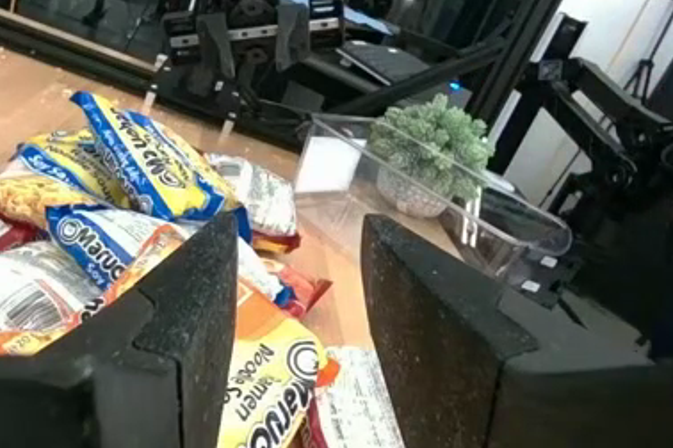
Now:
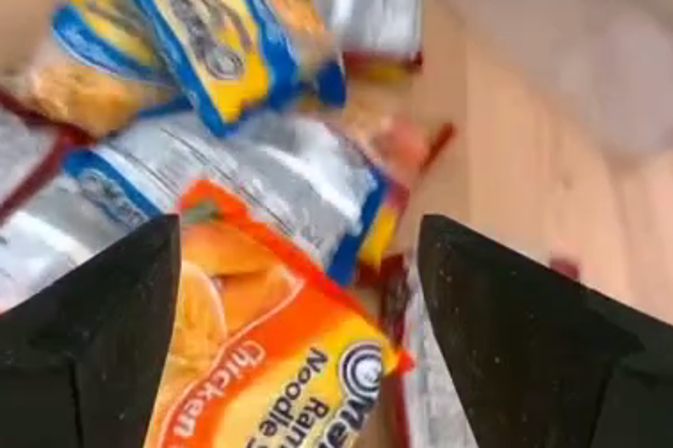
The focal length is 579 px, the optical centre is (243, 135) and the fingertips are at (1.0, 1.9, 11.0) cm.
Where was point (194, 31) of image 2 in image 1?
[150, 157]
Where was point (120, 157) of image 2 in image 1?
[95, 215]
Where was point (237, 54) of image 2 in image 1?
[180, 179]
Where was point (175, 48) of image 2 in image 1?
[132, 168]
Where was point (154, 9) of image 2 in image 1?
[118, 142]
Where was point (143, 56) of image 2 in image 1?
[91, 183]
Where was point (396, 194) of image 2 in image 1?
[295, 301]
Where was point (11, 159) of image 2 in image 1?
out of view
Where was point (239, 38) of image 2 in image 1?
[180, 172]
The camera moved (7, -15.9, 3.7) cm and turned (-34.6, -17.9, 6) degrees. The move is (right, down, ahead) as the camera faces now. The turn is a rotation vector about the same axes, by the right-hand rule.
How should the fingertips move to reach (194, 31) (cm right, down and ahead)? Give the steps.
Same point in image 1: (150, 157)
Lens distortion: small
With the camera's turn undone = (150, 157) rotated by (34.6, 17.9, -6) degrees = (320, -234)
Parallax in y = -234 - 31 = -265 px
Pixels from centre = -234 - 135 = -369 px
Depth = (focal length × move down - pixels from centre × move ahead) / parallax = (579 × (-15.9) - (-369) × 3.7) / (-265) = (-9206.1 - (-1365.3)) / (-265) = -7840.8 / (-265) = 29.6 cm
Right of the camera = (x - centre x) × depth / focal length = (194 - 243) × 29.6 / 579 = -2.5 cm
Down from the camera = (y - centre y) × depth / focal length = (31 - 135) × 29.6 / 579 = -5.3 cm
From the fingertips = (right, down, depth) - fingertips = (-2.5, -5.3, 29.6) - (1.0, 1.9, 11.0) = (-3.5, -7.2, 18.6) cm
Is that point where the fingertips would close? no
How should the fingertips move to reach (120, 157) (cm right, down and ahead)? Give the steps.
Same point in image 1: (95, 215)
Lens distortion: small
With the camera's turn undone = (95, 215) rotated by (34.6, 17.9, -6) degrees = (269, -149)
Parallax in y = -149 - 157 = -306 px
Pixels from centre = -149 - 135 = -284 px
Depth = (focal length × move down - pixels from centre × move ahead) / parallax = (579 × (-15.9) - (-284) × 3.7) / (-306) = (-9206.1 - (-1050.8)) / (-306) = -8155.3 / (-306) = 26.7 cm
Right of the camera = (x - centre x) × depth / focal length = (120 - 243) × 26.7 / 579 = -5.7 cm
Down from the camera = (y - centre y) × depth / focal length = (157 - 135) × 26.7 / 579 = 1.0 cm
From the fingertips = (right, down, depth) - fingertips = (-5.7, 1.0, 26.7) - (1.0, 1.9, 11.0) = (-6.7, -0.9, 15.7) cm
Is that point where the fingertips would close? no
